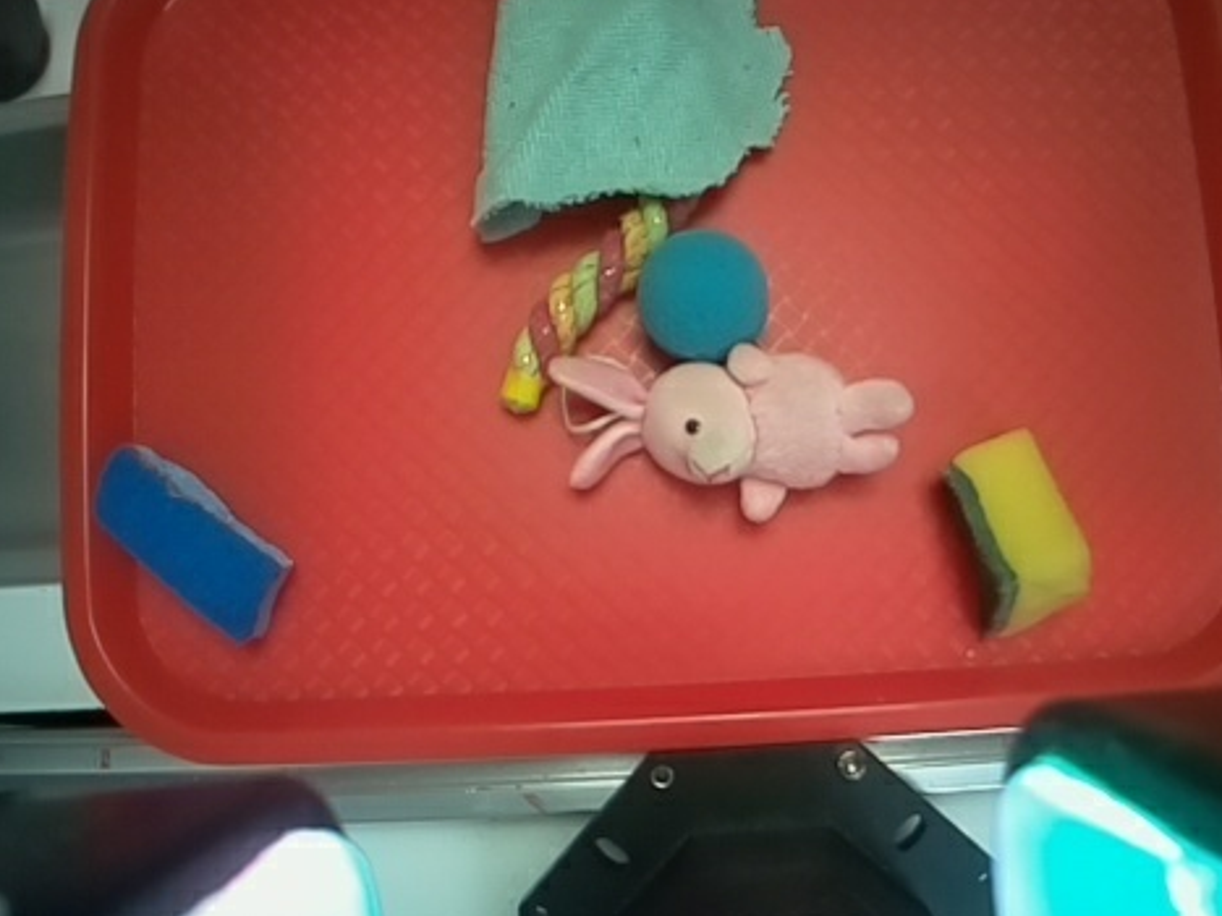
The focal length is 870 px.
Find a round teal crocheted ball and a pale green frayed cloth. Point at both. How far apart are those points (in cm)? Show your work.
Round teal crocheted ball: at (705, 294), depth ≈ 27.8 cm
Pale green frayed cloth: at (621, 82), depth ≈ 27.4 cm
Difference across the image ≈ 7.4 cm
Depth difference = 27.8 − 27.4 = 0.4 cm
Distance = √(difference across the image² + depth difference²) = √(7.4² + 0.4²) = 7.4 cm
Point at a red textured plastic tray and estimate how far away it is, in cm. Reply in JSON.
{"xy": [1000, 200], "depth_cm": 29.9}
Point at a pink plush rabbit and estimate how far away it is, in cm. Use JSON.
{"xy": [752, 427], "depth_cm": 27.7}
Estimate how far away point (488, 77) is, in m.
0.295
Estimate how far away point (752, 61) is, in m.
0.288
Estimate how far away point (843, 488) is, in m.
0.292
